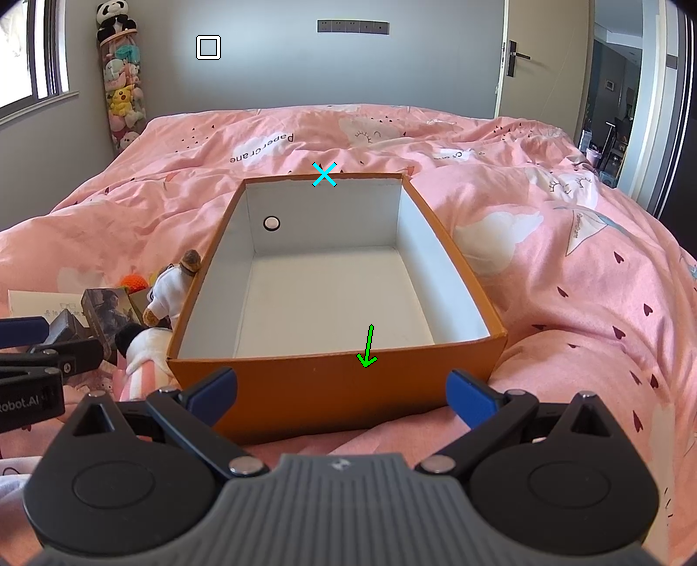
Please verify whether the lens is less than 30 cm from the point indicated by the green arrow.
Yes
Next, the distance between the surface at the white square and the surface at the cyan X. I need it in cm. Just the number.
191.4
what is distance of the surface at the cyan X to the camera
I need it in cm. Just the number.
40.9
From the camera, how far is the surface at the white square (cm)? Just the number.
147.4
